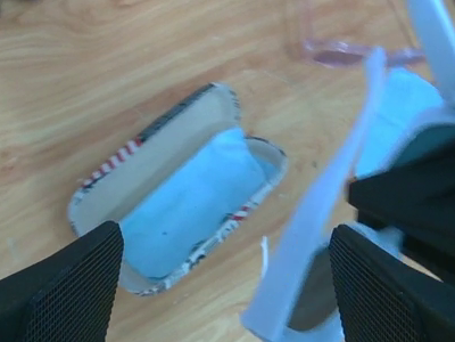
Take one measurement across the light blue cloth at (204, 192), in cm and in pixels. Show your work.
Real span ≈ 12.8 cm
Edges: (129, 262), (248, 152)
Span in pixels = √((248 - 129)² + (262 - 152)²) = 162 px
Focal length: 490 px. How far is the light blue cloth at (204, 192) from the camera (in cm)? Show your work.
Depth = focal length × real span / span in pixels = 490 × 12.8 / 162 = 38.7 cm
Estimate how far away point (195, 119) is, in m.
0.387
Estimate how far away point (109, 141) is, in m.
0.393
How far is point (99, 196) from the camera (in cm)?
34.5
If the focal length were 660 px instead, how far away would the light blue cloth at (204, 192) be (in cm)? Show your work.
Depth = focal length × real span / span in pixels = 660 × 12.8 / 162 = 52.1 cm
